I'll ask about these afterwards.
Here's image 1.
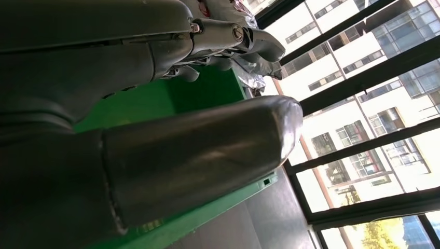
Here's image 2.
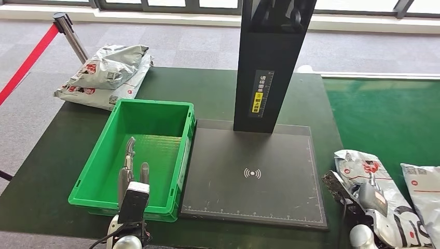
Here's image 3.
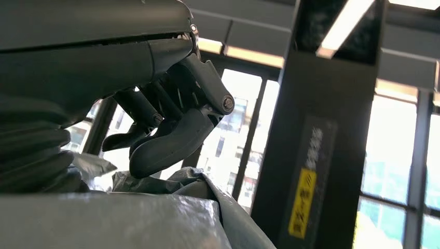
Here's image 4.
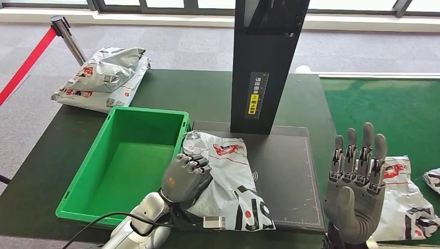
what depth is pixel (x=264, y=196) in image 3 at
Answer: 11.4 in
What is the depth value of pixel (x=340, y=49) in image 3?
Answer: 11.9 in
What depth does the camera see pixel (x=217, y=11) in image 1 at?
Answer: 19.1 in
